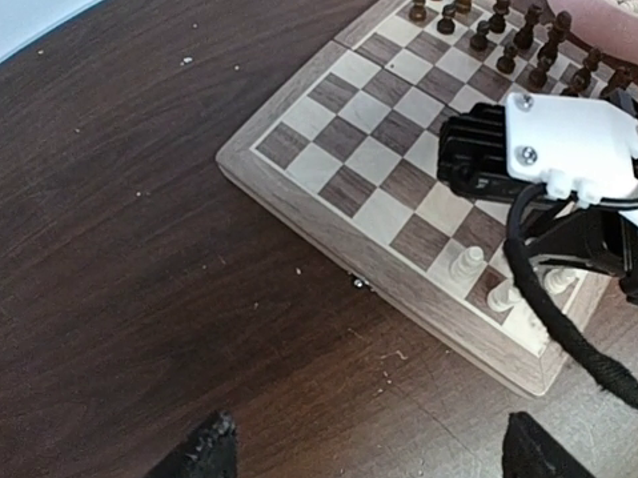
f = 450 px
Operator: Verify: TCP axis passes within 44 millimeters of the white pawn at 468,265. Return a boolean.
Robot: False
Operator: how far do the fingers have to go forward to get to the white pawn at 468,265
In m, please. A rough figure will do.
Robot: The axial distance from the jaws to the white pawn at 468,265 is 0.18 meters.
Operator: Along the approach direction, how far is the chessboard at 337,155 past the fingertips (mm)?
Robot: The approach-axis offset between the TCP and the chessboard at 337,155 is 246 millimeters.
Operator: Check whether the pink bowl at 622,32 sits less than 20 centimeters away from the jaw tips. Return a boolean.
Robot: False
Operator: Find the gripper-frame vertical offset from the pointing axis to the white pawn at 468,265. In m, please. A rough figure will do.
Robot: For the arm to point straight at the white pawn at 468,265, its up/down shift in the end effector's frame is 0.07 meters down.
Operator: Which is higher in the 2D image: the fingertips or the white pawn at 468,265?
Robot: The white pawn at 468,265 is higher in the 2D image.
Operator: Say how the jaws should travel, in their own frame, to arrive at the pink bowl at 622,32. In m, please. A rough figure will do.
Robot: The TCP reaches the pink bowl at 622,32 after a tool-frame translation of 0.25 meters right, 0.09 meters up and 0.35 meters forward.
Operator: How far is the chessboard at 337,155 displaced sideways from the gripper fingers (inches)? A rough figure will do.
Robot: To be in line with the chessboard at 337,155, the fingertips should slide 1 inch left.
